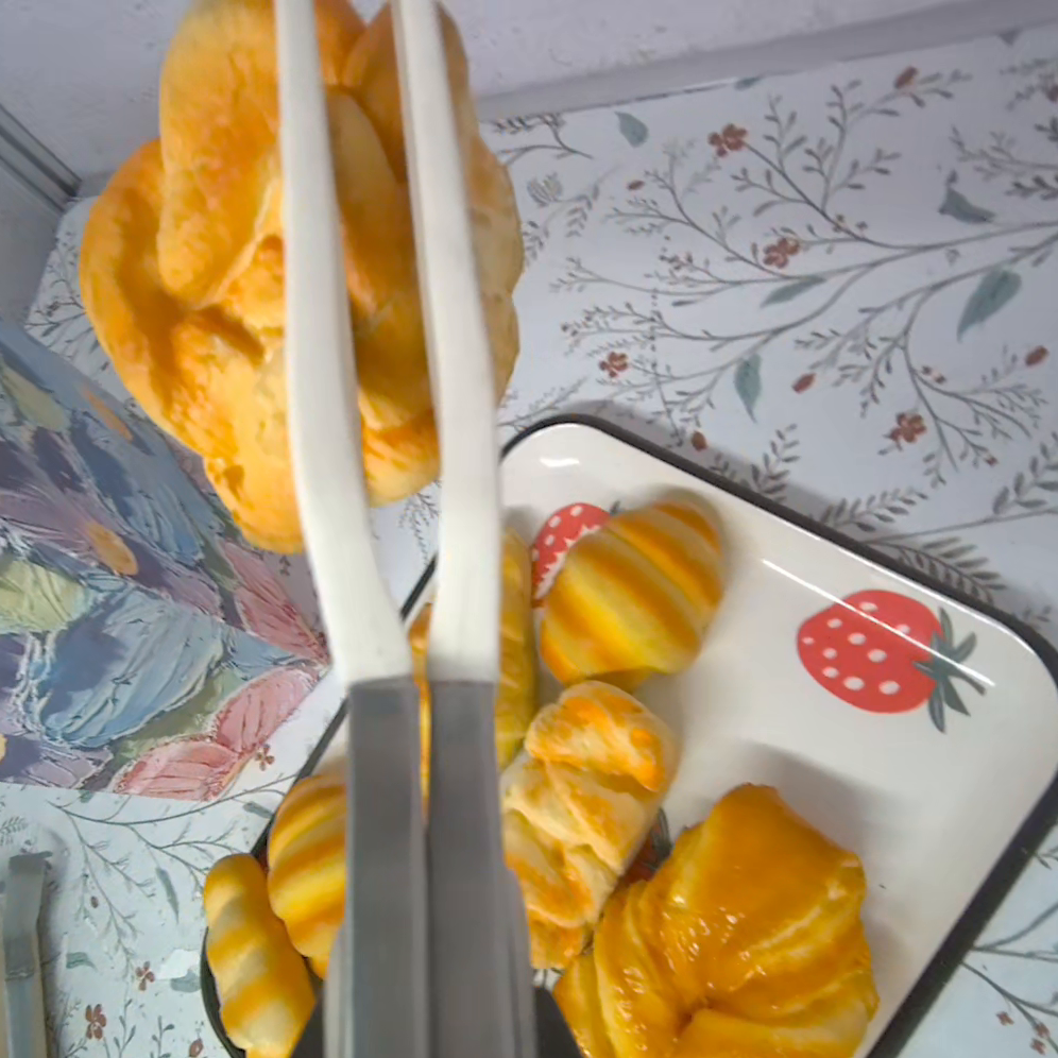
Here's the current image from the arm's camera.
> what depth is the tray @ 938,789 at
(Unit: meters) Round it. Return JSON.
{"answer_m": 0.27}
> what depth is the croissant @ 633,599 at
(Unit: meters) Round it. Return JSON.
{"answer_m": 0.29}
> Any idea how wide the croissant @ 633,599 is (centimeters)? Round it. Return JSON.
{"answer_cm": 8}
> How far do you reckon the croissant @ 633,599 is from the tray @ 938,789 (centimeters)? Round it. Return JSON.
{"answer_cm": 13}
